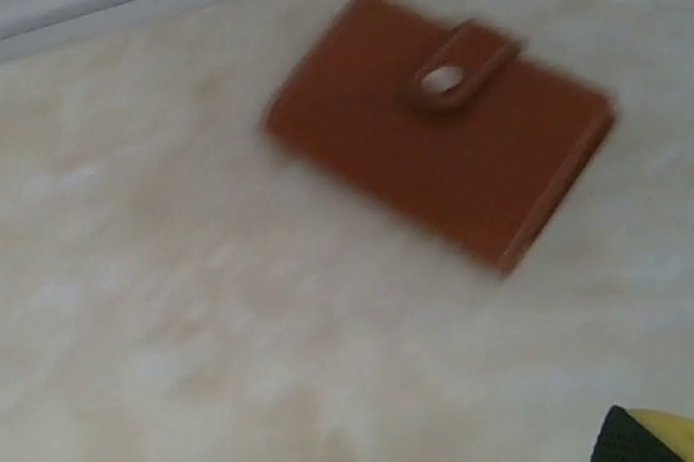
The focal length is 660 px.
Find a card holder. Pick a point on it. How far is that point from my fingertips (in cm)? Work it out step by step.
Where the fingertips would meet: pixel (285, 443), depth ≈ 9.3 cm
Card holder: pixel (432, 129), depth ≈ 23.0 cm
Forward = object depth − fingertip depth = 23.0 − 9.3 = 13.7 cm
Right of the fingertips ≈ 5.2 cm
Down from the fingertips ≈ -5.8 cm
Total distance = √(forward² + right² + down²) = √(13.7² + 5.2² + (-5.8)²) = 15.8 cm
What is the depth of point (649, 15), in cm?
24.7
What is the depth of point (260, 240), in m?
0.247
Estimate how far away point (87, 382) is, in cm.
24.0
